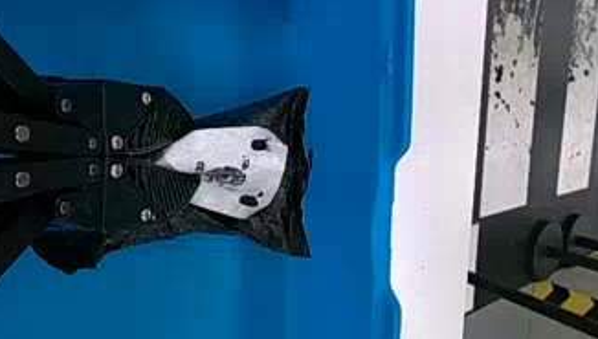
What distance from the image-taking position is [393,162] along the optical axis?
20.9 cm

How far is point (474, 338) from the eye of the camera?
183.7 cm

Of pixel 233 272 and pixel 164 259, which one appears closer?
pixel 164 259

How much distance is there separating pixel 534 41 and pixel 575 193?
40.15 inches

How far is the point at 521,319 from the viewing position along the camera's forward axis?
6.717ft

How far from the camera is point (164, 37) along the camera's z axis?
0.213 m

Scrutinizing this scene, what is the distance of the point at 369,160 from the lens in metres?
0.211

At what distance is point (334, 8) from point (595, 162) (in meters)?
2.760

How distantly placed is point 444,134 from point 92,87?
27.9cm

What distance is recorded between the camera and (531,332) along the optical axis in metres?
2.118

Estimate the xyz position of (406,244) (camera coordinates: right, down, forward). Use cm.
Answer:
(9.0, 6.3, 32.9)

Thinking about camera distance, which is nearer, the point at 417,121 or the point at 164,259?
the point at 164,259

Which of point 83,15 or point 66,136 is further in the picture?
point 83,15

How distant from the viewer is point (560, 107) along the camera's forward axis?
77.83 inches

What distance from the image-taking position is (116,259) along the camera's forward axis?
21.4 cm

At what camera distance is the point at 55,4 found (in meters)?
0.187

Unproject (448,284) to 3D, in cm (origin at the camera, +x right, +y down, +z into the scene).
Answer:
(14.1, 10.9, 37.0)

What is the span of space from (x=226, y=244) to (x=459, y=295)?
0.255m

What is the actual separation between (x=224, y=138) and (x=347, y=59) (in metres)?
0.079

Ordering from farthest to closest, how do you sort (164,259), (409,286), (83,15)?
(409,286), (164,259), (83,15)

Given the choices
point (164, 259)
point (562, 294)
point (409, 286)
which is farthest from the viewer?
point (562, 294)

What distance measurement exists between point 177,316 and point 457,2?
0.315m

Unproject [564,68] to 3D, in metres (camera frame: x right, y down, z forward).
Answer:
(1.362, -0.519, 1.941)
